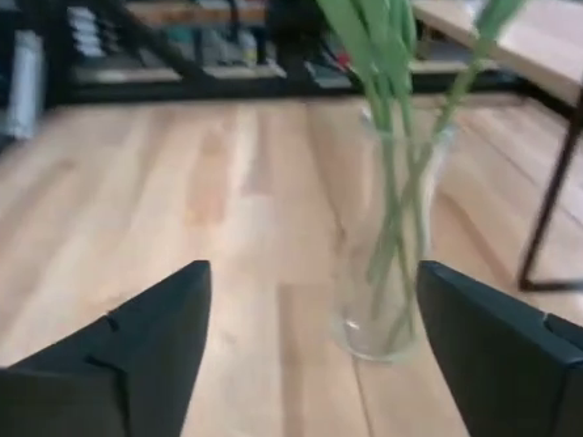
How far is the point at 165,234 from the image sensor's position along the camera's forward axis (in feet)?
1.21

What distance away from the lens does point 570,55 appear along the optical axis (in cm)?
29.2

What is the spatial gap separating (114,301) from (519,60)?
13.18 inches

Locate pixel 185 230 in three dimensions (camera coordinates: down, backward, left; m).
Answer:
(0.011, -0.375, 0.094)

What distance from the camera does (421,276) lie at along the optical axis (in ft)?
0.35

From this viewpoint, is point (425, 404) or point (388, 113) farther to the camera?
point (425, 404)

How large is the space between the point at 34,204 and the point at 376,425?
1.208ft

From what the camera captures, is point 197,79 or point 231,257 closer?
point 231,257

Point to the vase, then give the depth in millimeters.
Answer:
(384,240), 230 millimeters

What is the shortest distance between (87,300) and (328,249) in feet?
0.62

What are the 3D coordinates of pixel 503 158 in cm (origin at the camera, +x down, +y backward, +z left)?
(-6.8, -48.2, -24.0)

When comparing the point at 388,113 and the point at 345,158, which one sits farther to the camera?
the point at 345,158

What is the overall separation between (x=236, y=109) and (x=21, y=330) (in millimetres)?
423

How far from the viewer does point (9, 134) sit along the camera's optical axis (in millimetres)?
548

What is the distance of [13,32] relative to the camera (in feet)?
1.89

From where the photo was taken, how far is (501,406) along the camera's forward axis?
0.07m

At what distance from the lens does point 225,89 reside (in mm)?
648

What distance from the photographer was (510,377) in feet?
0.24
